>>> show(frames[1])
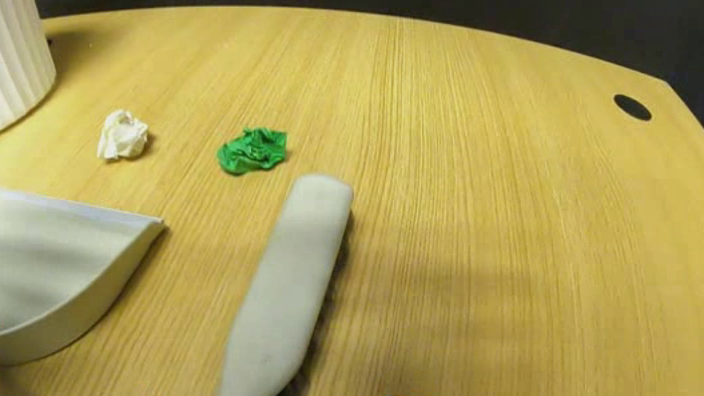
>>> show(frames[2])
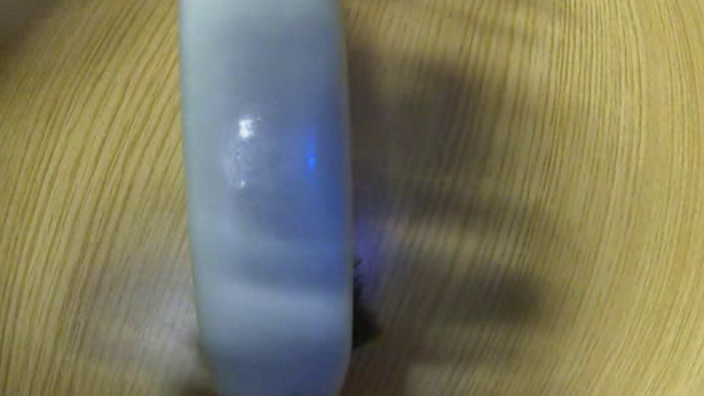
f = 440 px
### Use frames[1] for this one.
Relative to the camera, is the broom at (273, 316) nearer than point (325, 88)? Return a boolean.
true

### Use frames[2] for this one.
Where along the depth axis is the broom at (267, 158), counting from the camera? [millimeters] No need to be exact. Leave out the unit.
68

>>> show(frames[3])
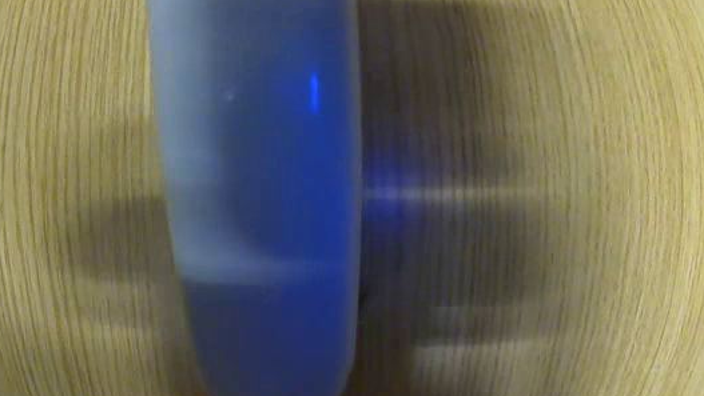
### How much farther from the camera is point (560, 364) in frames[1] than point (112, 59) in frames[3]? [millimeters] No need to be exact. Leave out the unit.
88

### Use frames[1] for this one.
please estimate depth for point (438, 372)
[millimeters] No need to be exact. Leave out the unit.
199

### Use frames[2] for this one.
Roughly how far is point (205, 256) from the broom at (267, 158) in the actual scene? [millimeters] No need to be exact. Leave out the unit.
25

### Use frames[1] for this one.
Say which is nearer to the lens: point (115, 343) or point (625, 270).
point (115, 343)

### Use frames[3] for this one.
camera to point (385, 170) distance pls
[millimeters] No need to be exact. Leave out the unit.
122

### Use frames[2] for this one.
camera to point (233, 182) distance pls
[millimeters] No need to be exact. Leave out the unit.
69

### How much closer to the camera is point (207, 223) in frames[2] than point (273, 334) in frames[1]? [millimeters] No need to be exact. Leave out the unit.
101

